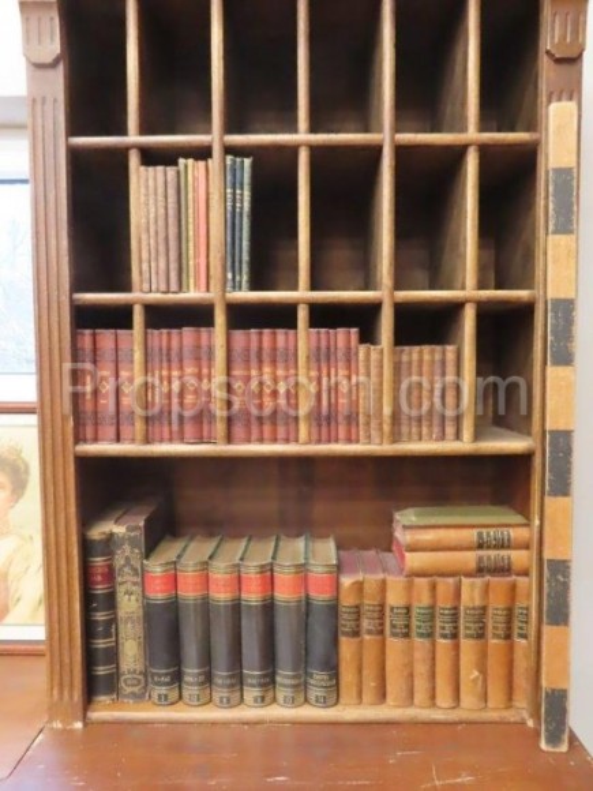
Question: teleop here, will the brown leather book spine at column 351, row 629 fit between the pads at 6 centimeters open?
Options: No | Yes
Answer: Yes

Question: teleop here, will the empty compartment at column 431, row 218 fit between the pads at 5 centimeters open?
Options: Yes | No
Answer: No

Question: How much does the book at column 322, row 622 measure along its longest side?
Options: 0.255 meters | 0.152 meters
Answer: 0.255 meters

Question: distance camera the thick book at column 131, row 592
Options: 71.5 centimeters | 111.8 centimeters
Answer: 111.8 centimeters

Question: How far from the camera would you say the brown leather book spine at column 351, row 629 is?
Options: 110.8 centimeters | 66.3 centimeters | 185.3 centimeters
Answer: 110.8 centimeters

